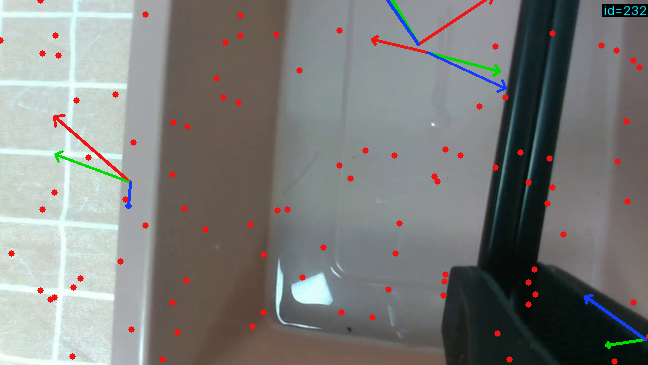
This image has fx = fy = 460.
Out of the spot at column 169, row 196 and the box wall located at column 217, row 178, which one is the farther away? The box wall located at column 217, row 178, it's more distant.
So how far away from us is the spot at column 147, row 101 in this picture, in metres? Its depth is about 0.153 metres.
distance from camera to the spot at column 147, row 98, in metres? About 0.153 metres from the camera.
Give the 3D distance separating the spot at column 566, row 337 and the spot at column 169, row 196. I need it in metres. roughly 0.127 metres
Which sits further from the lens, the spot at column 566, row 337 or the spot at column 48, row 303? The spot at column 48, row 303 lies farther out.
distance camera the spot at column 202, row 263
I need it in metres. Roughly 0.186 metres.
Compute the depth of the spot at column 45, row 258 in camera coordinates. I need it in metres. Somewhere near 0.269 metres.
